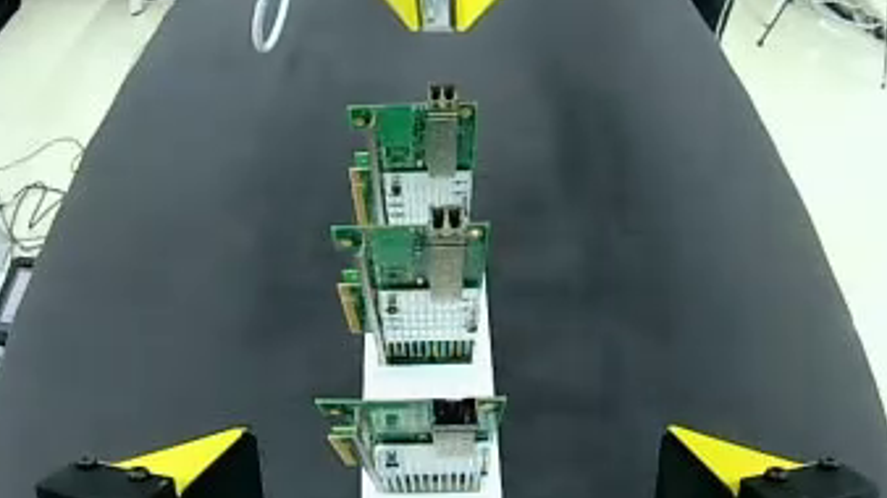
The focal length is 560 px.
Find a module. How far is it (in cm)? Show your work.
Position in the image: (413, 171)
Edge pixels: (358, 154), (473, 154)
Apparent size = 473 − 358 = 115 px
Real size ≈ 6.1 cm
Distance from the camera = focal length × real size / apparent size = 560 × 6.1 / 115 = 29.7 cm
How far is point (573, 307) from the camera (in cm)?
36.8
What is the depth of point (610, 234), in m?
0.41
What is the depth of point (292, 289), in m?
0.37
